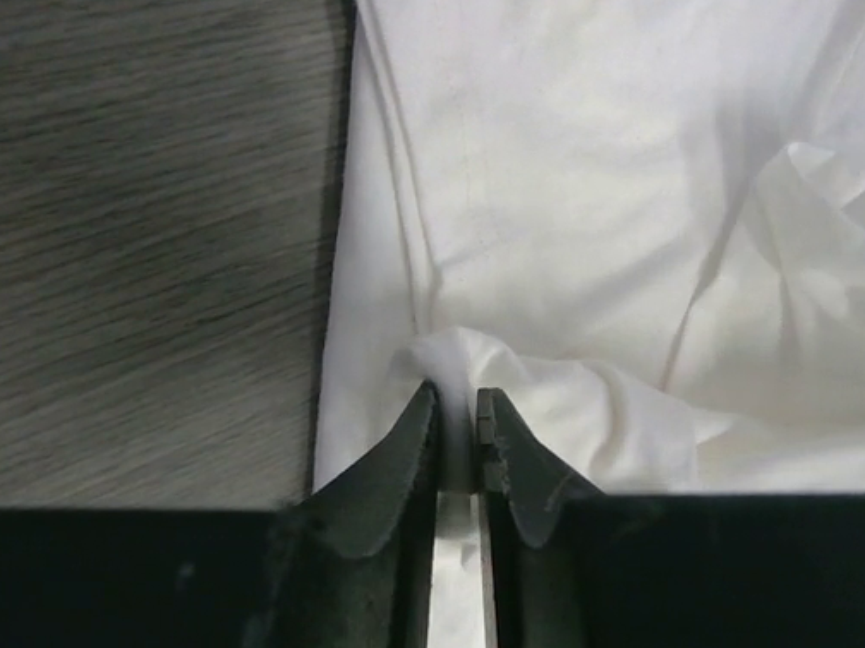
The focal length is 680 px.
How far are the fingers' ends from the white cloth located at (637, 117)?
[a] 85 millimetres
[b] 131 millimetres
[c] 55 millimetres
a
